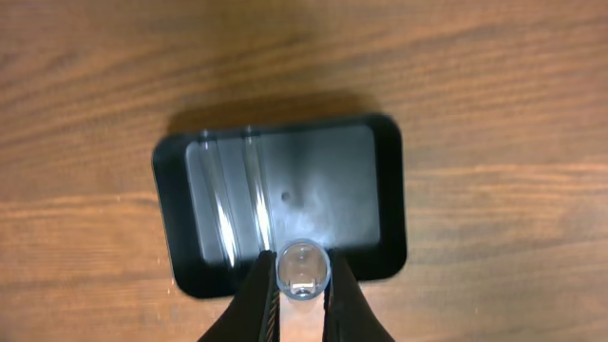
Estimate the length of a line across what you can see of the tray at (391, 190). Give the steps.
True size ≈ 18.4 cm
Edge pixels: (163, 219), (404, 194)
Size in the image = √((404 - 163)² + (219 - 194)²) = 242 px
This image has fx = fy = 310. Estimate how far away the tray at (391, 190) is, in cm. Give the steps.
Depth = focal length · true size / size in the image = 310 · 18.4 / 242 = 23.6 cm
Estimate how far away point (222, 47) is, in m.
0.26
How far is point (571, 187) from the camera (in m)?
0.28
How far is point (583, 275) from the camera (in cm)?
29.6
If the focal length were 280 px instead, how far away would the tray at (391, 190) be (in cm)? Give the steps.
Depth = focal length · true size / size in the image = 280 · 18.4 / 242 = 21.3 cm
